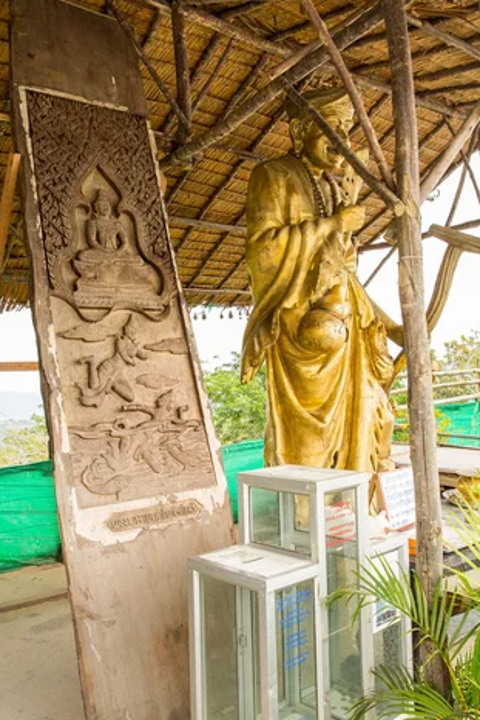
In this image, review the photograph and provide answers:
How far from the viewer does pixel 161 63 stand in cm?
491

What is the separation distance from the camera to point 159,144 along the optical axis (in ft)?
18.6

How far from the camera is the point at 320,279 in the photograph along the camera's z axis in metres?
3.66

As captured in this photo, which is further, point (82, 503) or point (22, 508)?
point (22, 508)

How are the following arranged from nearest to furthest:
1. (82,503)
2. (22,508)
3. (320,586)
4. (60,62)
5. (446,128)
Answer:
(320,586) < (82,503) < (60,62) < (22,508) < (446,128)

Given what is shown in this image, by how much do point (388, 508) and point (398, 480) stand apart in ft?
0.55

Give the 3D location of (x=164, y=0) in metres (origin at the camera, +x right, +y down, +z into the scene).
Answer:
(-0.44, -2.11, 3.98)

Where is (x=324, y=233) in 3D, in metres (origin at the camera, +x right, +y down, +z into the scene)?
(0.46, -0.68, 3.69)

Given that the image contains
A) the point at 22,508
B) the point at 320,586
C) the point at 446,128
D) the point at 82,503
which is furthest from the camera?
the point at 446,128

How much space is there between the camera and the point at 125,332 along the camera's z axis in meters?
3.42

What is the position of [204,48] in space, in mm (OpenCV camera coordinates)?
(-250, -2193, 4787)

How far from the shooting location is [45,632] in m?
4.27

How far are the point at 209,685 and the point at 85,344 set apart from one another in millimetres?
1569

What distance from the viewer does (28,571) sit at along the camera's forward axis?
5556 mm

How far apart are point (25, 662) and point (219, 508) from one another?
1433mm

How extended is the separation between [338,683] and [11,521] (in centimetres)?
349

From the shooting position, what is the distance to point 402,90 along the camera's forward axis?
320cm

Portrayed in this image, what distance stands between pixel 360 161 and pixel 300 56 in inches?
42.6

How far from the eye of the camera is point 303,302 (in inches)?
145

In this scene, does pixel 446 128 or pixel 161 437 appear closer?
pixel 161 437

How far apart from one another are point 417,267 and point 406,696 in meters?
1.77

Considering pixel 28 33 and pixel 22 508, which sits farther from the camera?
pixel 22 508

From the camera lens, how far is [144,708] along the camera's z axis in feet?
9.68
